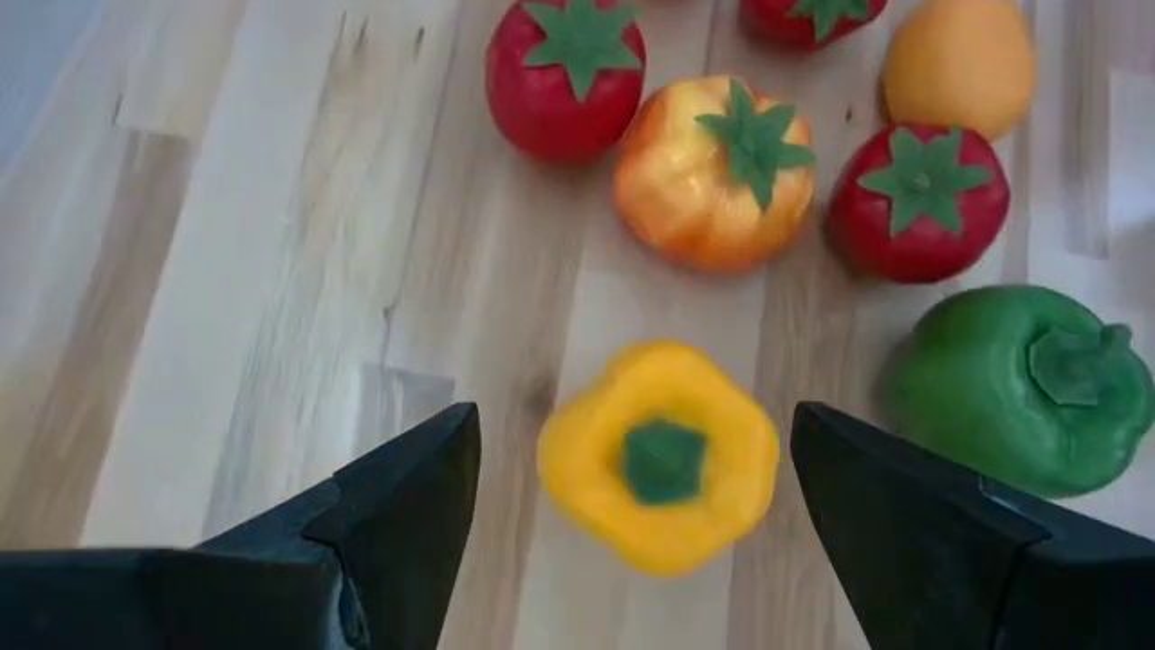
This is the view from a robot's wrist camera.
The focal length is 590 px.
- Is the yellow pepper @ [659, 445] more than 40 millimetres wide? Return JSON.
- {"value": true}
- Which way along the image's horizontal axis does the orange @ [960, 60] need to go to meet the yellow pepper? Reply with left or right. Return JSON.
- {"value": "left"}
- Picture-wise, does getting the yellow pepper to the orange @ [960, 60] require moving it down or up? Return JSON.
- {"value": "up"}
